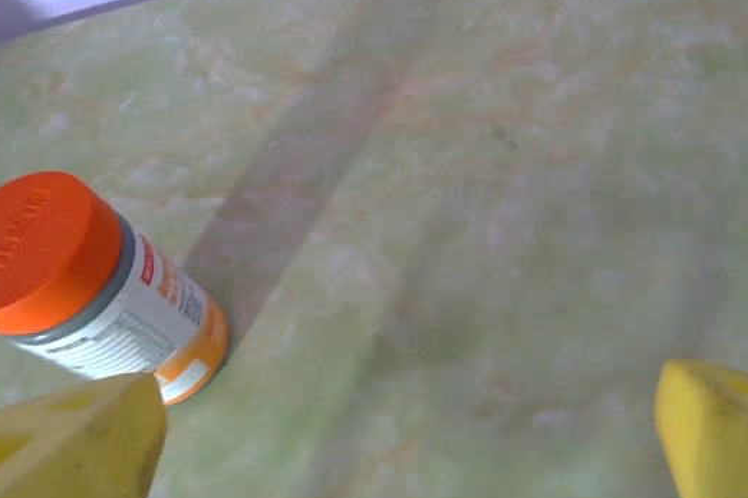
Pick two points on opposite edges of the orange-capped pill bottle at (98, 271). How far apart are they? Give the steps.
Actual span ≈ 5.3 cm
Edges: (52, 362), (126, 219)
Span in pixels = √((126 - 52)² + (362 - 219)²) = 161 px
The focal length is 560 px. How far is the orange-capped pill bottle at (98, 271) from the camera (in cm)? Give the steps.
Depth = focal length · actual span / span in pixels = 560 · 5.3 / 161 = 18.4 cm
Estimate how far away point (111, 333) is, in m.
0.188
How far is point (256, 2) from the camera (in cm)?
41.2
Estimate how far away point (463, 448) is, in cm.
21.4
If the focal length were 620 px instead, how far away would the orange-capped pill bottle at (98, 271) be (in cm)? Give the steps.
Depth = focal length · actual span / span in pixels = 620 · 5.3 / 161 = 20.4 cm
